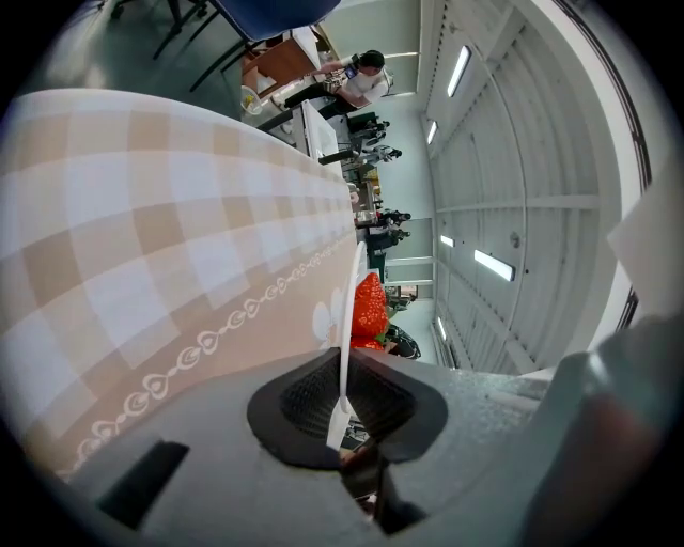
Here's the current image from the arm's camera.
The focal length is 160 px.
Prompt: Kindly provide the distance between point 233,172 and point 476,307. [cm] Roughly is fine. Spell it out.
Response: Four hundred thirteen centimetres.

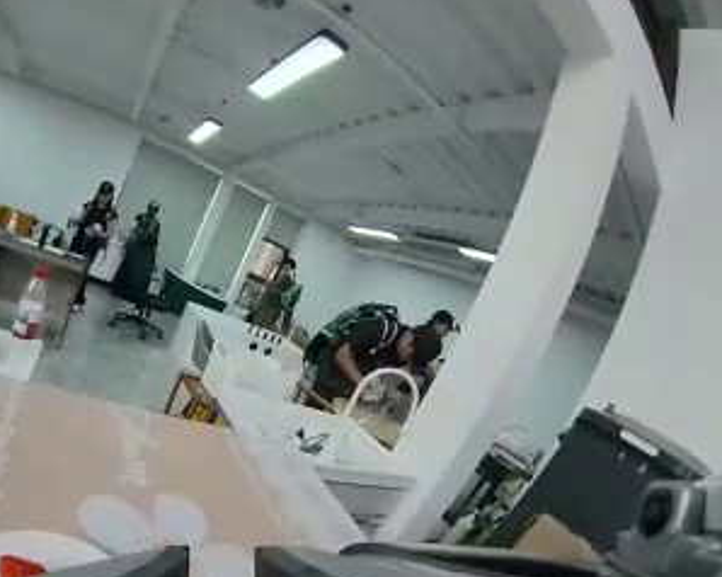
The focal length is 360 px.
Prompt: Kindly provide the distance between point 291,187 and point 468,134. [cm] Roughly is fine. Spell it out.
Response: Two hundred ninety-eight centimetres.

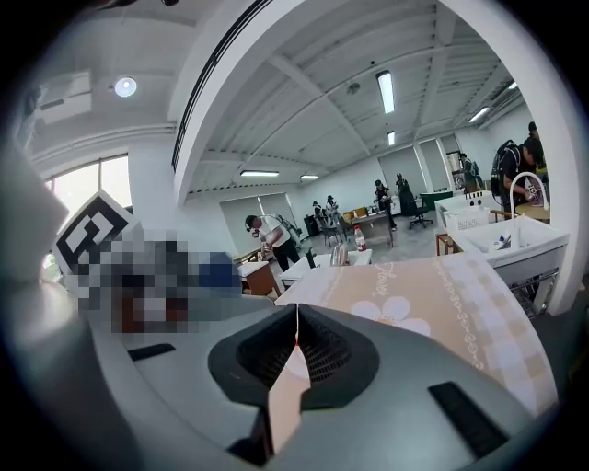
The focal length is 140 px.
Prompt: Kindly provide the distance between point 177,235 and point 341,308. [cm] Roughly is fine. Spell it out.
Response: Four hundred fifteen centimetres.

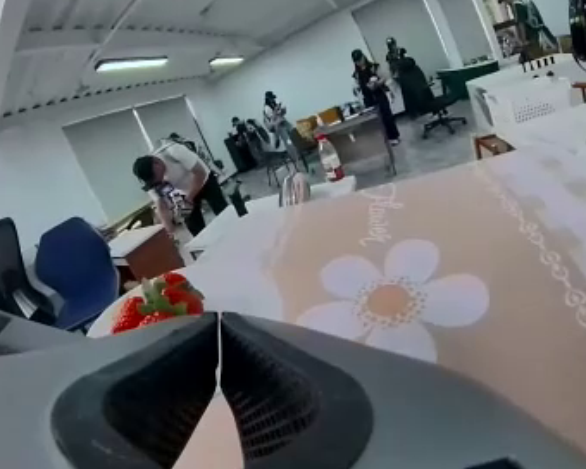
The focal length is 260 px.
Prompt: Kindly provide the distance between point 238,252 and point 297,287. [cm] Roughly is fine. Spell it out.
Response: Seventeen centimetres.

